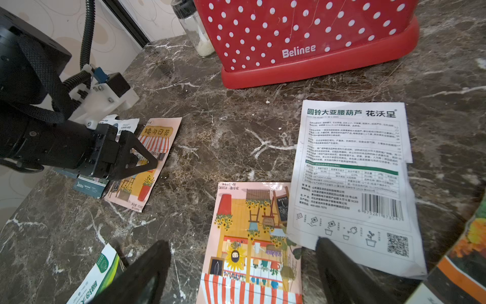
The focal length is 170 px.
If the red toaster were removed, would the number of items to the left of the gripper, from the camera's view, go down?
Options: yes | no
=> no
With x set to the red toaster's center column, would img[:, :x] contain the outer pink packet at x=129, y=192's center?
Options: yes | no
=> yes
Which way, right or left, is the correct direction to pan the camera to centre the outer pink packet at x=129, y=192?
Options: right | left
=> left
